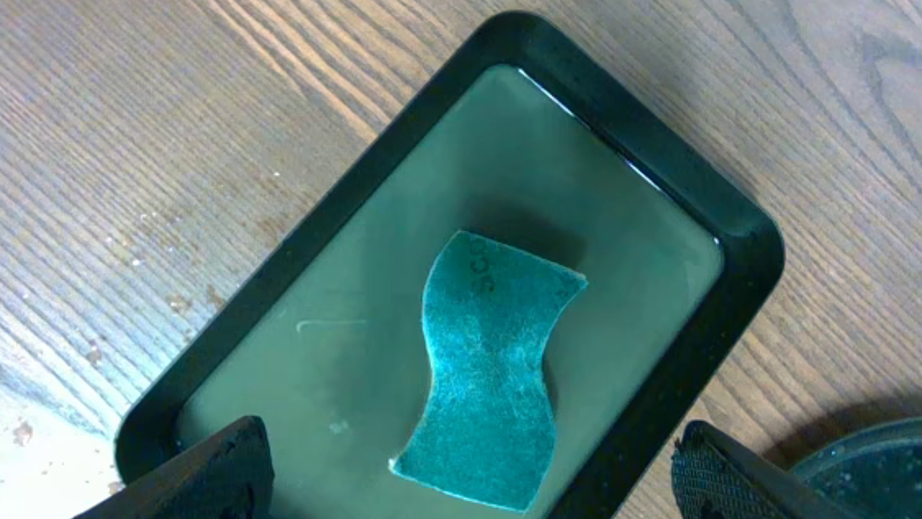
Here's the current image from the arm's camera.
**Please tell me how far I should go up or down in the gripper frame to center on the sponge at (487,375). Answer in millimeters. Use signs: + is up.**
-81

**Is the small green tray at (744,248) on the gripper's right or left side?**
right

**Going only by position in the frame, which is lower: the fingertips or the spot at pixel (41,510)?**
the spot at pixel (41,510)

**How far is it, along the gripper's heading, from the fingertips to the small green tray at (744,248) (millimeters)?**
183

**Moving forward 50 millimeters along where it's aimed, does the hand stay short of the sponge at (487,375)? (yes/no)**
yes

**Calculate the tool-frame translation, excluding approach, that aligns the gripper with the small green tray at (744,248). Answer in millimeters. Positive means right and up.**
(143, -45)

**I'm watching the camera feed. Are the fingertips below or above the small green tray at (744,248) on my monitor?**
below

